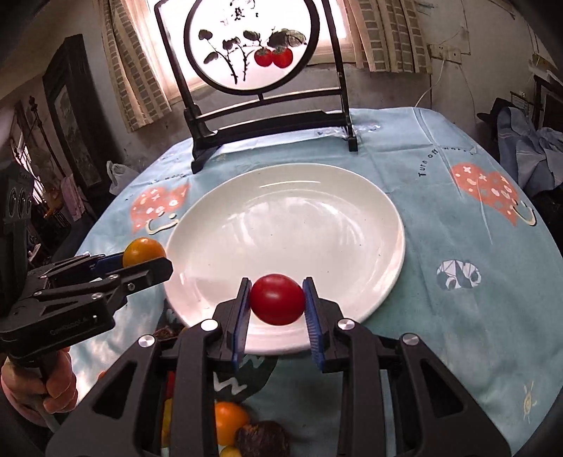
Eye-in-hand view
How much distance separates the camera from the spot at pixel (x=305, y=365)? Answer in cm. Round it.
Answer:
The depth is 15 cm.
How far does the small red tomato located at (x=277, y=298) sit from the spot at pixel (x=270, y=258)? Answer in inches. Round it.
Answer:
Approximately 5 in.
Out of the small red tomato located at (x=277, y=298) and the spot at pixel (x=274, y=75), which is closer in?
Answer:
Pretty sure it's the small red tomato located at (x=277, y=298).
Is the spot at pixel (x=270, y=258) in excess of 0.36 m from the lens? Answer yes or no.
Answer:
No
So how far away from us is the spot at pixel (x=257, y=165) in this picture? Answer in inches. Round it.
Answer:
The spot at pixel (x=257, y=165) sits about 15 in away.
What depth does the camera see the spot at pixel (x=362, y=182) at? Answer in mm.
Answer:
It's 247 mm away.
